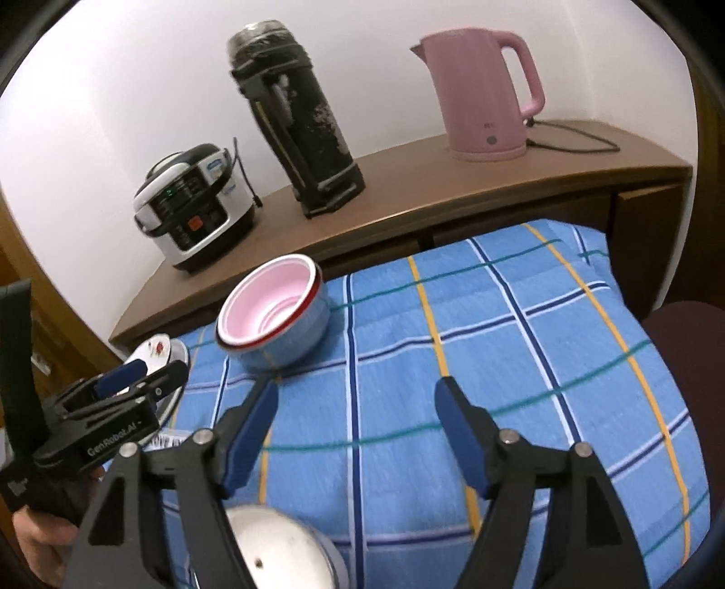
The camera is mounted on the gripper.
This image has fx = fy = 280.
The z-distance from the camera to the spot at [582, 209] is 11.4 inches.
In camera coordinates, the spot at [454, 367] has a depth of 8.2 inches.
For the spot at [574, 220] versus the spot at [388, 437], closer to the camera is the spot at [388, 437].
